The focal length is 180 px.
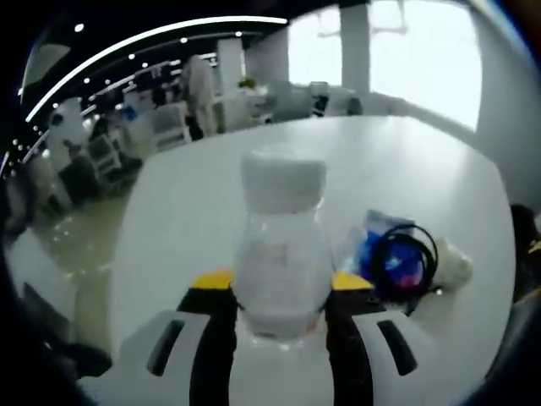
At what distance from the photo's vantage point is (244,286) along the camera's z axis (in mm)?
81

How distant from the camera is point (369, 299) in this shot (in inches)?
2.88

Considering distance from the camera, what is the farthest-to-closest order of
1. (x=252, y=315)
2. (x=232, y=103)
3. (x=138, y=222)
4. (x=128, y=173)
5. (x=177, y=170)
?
1. (x=232, y=103)
2. (x=128, y=173)
3. (x=177, y=170)
4. (x=138, y=222)
5. (x=252, y=315)

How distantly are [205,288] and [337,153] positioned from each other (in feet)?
1.851

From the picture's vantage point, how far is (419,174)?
0.453 m

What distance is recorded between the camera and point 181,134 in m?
1.796

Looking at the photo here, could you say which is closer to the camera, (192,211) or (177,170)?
(192,211)

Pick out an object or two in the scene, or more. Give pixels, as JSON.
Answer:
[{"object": "bright window", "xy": [423, 51]}]

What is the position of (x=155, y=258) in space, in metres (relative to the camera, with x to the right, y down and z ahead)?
(-0.215, 0.104, 0.250)

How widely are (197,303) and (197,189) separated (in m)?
0.386

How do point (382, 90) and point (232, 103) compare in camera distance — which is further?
point (232, 103)

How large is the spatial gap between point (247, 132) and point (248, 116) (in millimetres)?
2173

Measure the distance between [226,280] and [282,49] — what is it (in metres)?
5.089

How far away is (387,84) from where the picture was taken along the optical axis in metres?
1.818

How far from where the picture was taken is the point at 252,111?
8.677ft

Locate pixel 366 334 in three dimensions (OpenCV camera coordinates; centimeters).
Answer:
(3.4, 5.2, 4.8)

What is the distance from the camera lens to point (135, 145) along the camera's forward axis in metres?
2.521

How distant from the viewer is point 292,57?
333.1cm
